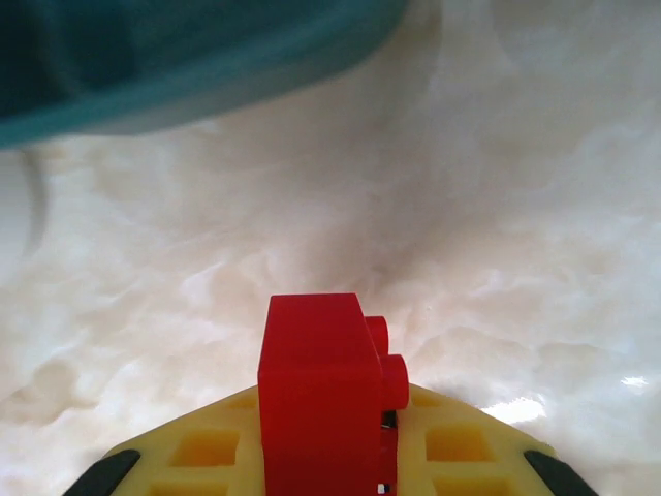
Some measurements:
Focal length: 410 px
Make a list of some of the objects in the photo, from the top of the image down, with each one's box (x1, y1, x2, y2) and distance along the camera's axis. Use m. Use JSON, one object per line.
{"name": "teal plastic container", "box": [0, 0, 406, 148], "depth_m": 0.154}
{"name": "white round object", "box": [0, 151, 39, 283], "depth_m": 0.165}

